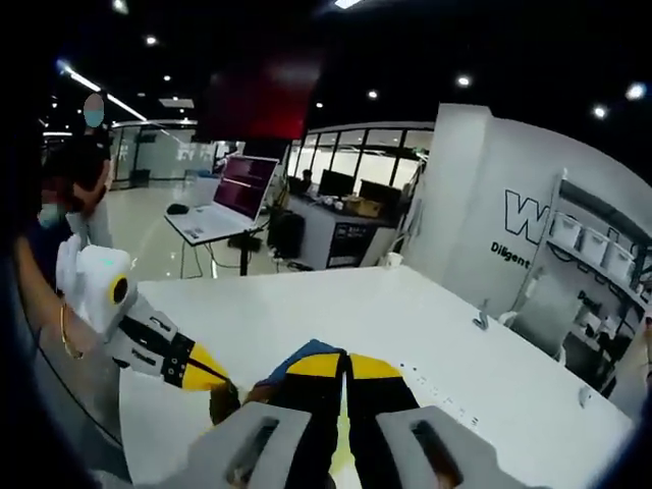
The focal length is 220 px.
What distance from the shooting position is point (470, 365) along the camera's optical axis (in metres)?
0.436

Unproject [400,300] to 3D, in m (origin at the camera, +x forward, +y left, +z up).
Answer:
(0.684, -0.207, -0.153)

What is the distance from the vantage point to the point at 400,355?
0.443m

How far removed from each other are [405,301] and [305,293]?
1.114 ft

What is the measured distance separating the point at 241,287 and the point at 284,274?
0.155 metres

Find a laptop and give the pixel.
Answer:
[229,199]

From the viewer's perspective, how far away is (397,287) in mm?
762

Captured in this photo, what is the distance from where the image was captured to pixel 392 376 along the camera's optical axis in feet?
0.274

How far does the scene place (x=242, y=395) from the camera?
0.849 ft

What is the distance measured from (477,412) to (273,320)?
1.660 feet

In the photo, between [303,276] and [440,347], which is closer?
[440,347]

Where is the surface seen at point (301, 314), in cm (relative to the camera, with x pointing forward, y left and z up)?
(49.5, 8.9, -14.4)

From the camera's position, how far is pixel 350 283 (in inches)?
27.68

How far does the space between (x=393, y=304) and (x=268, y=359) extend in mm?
429

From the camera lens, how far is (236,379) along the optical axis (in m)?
0.283

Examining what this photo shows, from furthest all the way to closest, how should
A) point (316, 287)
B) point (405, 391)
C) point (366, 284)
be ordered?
point (366, 284) → point (316, 287) → point (405, 391)

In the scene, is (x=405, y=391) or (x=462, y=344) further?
(x=462, y=344)

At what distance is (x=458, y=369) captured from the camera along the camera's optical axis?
1.372 feet
